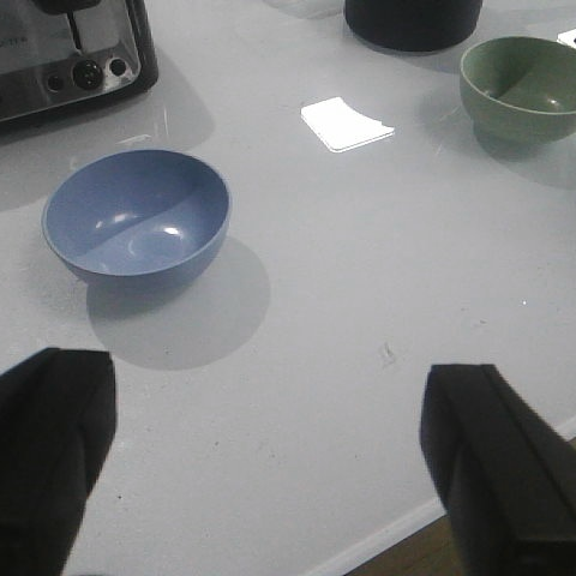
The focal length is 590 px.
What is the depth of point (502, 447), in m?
0.085
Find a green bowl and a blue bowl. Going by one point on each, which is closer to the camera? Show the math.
Green bowl: at (531, 90), depth: about 61.5 cm
Blue bowl: at (138, 221), depth: about 48.4 cm
Compare the depths: 48.4 < 61.5
Closer: blue bowl
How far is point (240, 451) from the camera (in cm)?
36.5
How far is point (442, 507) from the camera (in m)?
0.344
